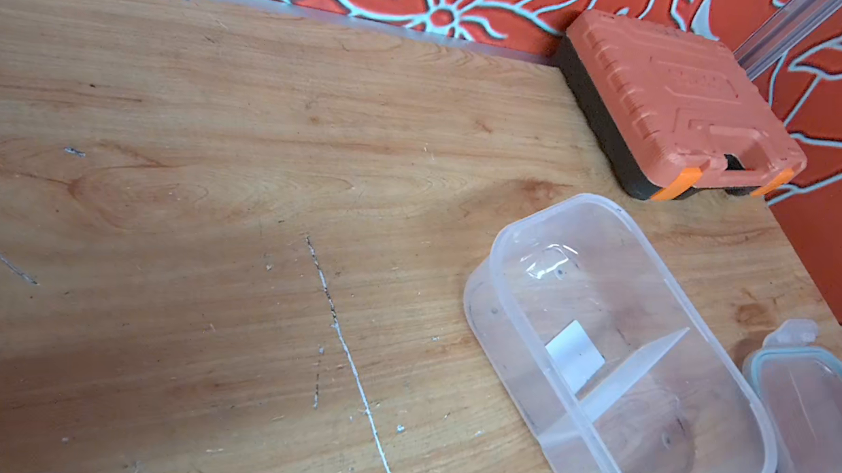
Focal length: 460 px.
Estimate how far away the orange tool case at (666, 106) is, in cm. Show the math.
Real span ~ 21.6 cm
Opposite edges: (598, 11), (729, 193)
Apparent span = sqrt((729 - 598)**2 + (193 - 11)**2) = 224 px
Distance = focal length * real span / apparent span = 460 * 21.6 / 224 = 44.4 cm
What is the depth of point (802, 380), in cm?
42.3
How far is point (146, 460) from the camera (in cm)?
19.7
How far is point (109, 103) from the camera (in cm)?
26.1
